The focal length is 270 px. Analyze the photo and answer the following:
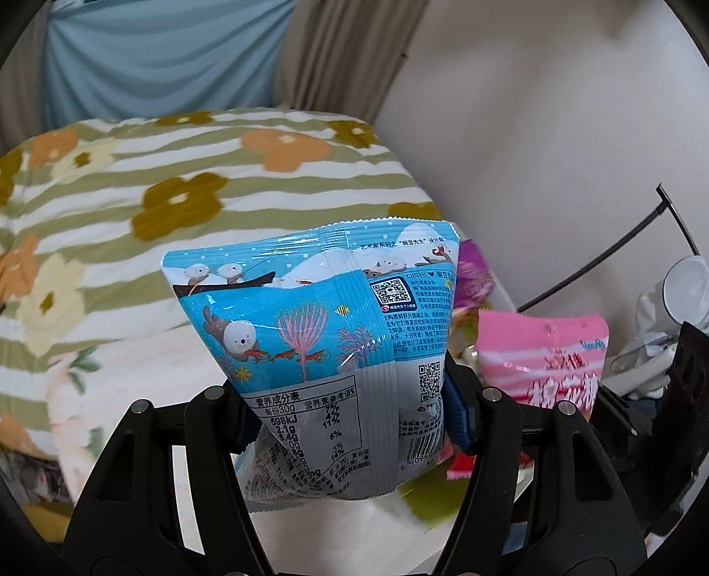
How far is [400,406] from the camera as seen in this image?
7.8 cm

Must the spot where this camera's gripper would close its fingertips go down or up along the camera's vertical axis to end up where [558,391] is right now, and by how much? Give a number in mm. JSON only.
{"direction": "down", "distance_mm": 44}

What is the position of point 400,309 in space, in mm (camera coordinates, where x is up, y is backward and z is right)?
(-11, -80, 13)

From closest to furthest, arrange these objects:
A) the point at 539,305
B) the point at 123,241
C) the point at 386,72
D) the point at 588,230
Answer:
the point at 123,241 → the point at 588,230 → the point at 539,305 → the point at 386,72

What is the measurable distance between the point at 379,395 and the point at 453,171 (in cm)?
106.4

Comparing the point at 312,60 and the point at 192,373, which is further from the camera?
the point at 312,60

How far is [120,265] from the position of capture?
1.494 ft

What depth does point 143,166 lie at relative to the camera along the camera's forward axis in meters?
0.590

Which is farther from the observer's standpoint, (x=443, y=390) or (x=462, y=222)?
(x=462, y=222)

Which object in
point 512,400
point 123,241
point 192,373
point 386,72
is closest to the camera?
point 512,400

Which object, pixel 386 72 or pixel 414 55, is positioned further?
pixel 386 72

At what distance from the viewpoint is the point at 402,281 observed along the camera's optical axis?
0.273ft

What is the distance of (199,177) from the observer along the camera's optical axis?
637 mm

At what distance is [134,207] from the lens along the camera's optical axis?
0.531 meters

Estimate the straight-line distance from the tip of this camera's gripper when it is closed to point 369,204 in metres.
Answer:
0.732

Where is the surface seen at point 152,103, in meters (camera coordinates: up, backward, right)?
(0.786, -0.828, -0.954)

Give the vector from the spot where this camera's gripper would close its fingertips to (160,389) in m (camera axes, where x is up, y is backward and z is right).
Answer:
(-0.105, -0.110, -0.231)

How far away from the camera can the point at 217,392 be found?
0.250 feet

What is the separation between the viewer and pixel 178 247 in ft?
1.705

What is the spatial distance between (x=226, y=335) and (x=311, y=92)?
134.6cm

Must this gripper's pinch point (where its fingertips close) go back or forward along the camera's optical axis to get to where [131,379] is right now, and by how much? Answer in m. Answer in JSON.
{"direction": "forward", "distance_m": 0.098}

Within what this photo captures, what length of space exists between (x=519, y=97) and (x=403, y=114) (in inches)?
23.66

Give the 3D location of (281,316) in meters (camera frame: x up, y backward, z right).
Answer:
(-0.013, -0.074, -0.021)

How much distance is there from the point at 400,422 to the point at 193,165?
832mm

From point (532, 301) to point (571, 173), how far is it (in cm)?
40.6

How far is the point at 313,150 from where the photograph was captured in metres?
0.844

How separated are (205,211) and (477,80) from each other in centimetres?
99.8
